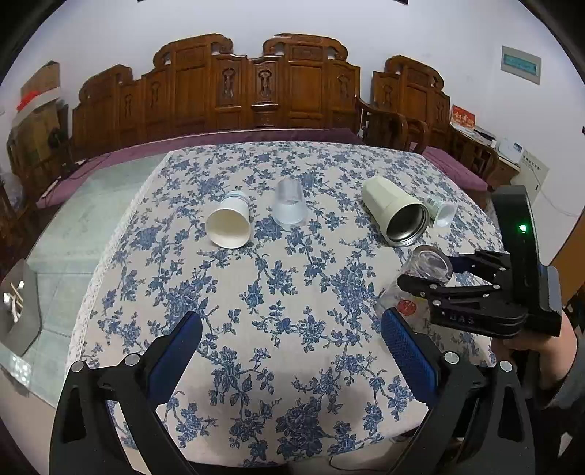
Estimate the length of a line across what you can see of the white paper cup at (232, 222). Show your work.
Physical size: about 6.6 cm
Edges: (217, 208), (250, 237)
Size in pixels = sqrt((250 - 217)^2 + (237 - 208)^2) = 44 px
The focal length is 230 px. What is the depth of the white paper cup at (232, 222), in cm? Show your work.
Distance = focal length * physical size / size in pixels = 230 * 6.6 / 44 = 34.5 cm
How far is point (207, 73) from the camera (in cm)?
97.7
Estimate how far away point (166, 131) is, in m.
1.123
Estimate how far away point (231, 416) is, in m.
0.178
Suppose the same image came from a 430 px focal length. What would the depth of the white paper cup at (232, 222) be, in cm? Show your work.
Distance = focal length * physical size / size in pixels = 430 * 6.6 / 44 = 64.5 cm
